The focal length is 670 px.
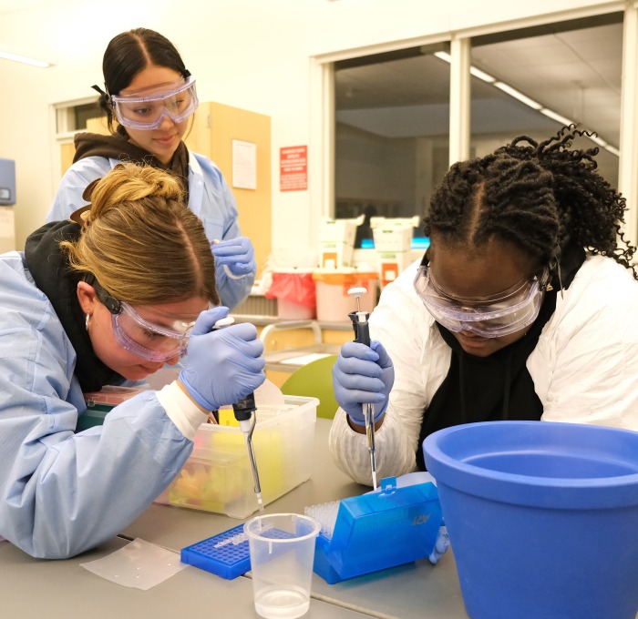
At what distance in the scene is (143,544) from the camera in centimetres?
99

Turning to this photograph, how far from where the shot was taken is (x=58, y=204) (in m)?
2.04

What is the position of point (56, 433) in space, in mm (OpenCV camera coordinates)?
(-379, 180, 970)

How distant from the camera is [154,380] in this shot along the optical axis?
1485mm

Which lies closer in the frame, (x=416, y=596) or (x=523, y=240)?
(x=416, y=596)

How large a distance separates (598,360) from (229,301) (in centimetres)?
131

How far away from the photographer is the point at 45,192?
5320 millimetres

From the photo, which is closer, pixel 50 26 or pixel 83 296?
pixel 83 296

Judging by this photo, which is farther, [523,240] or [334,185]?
[334,185]

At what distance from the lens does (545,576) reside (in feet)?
2.24

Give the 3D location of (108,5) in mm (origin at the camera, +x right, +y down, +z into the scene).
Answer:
(-1525, -2204, 4844)

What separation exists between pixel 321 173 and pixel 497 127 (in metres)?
1.06

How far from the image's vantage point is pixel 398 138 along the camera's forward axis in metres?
4.14

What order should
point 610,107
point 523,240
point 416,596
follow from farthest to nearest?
point 610,107 > point 523,240 > point 416,596

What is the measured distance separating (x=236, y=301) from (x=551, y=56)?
251cm

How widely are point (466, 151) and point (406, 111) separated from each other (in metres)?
0.57

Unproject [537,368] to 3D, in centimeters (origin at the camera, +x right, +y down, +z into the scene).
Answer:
(40, 11, 124)

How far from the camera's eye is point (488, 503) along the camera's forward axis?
0.69 meters

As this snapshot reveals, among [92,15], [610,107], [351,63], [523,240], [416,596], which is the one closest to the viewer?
[416,596]

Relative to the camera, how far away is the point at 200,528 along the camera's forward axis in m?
1.05

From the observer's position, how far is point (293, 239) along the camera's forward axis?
165 inches

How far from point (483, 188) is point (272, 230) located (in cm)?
321

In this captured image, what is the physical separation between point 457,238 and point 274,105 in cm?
332
